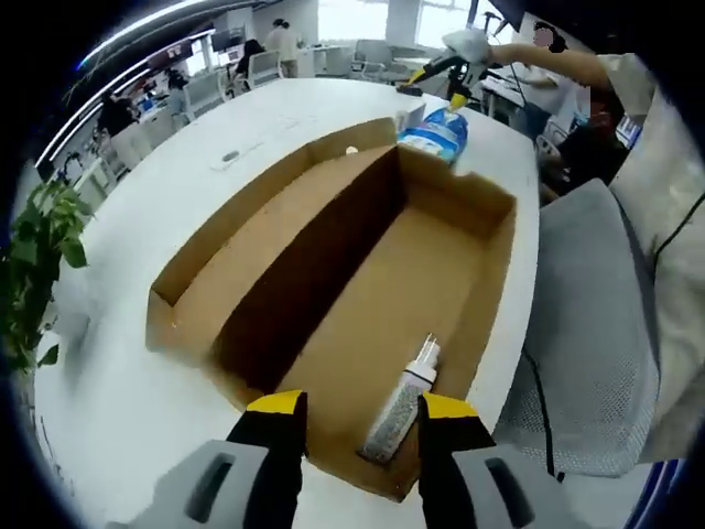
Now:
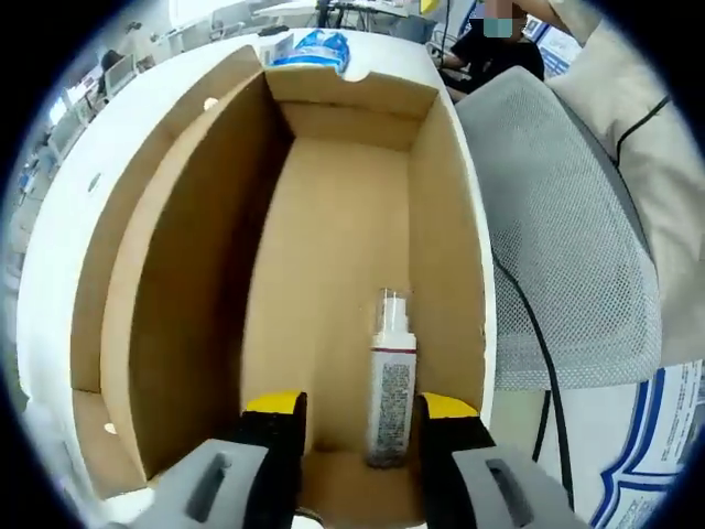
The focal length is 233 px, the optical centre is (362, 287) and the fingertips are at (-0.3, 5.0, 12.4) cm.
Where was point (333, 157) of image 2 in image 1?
[429, 228]
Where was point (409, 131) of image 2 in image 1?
[489, 226]
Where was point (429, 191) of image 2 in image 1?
[487, 274]
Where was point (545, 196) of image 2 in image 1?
[588, 301]
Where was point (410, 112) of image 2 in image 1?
[493, 212]
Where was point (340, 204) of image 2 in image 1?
[423, 266]
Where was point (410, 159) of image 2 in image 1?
[485, 247]
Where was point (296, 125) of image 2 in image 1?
[410, 191]
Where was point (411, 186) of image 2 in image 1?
[478, 269]
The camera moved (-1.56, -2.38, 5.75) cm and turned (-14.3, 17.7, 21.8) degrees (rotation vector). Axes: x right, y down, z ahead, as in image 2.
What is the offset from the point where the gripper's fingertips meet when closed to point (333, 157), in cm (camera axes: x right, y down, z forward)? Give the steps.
In image 1: (429, 228)
Lens distortion: too large to triangulate
Depth by eye ≈ 20.1 cm
Right of the camera ≈ -2.9 cm
Down from the camera ≈ -12.8 cm
From the fingertips = (right, down, depth) − fingertips = (-2.9, -12.8, 20.1) − (-0.3, 5.0, 12.4) = (-2.6, -17.8, 7.7) cm
Between the fingers? no
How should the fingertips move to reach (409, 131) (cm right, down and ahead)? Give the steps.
In image 1: (489, 226)
Lens distortion: too large to triangulate
Depth by eye ≈ 18.9 cm
Right of the camera ≈ 4.6 cm
Down from the camera ≈ -15.4 cm
From the fingertips = (right, down, depth) − fingertips = (4.6, -15.4, 18.9) − (-0.3, 5.0, 12.4) = (4.9, -20.4, 6.5) cm
Between the fingers? no
